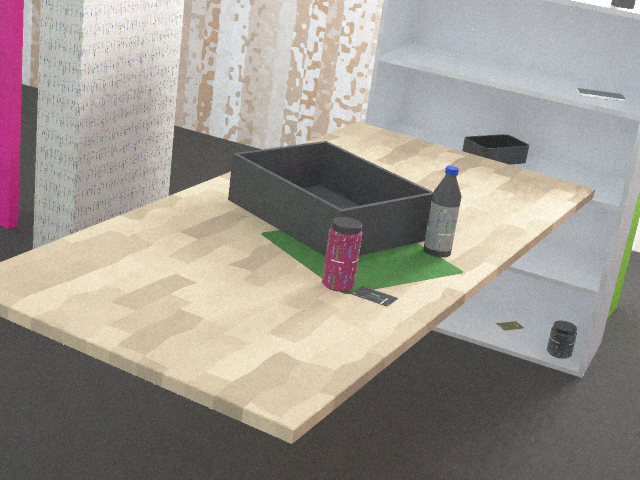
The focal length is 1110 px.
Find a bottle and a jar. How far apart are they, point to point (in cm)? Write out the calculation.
Bottle: at (443, 215), depth ≈ 252.2 cm
Jar: at (342, 254), depth ≈ 228.0 cm
Gap across the image ≈ 24.9 cm
Depth gap = 252.2 − 228.0 = 24.2 cm
Total distance = √(gap across the image² + depth gap²) = √(24.9² + 24.2²) = 34.7 cm
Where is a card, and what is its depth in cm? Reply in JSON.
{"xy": [374, 296], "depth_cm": 231.8}
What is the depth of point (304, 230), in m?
2.52
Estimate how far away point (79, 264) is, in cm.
228.1
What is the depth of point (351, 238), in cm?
226.9
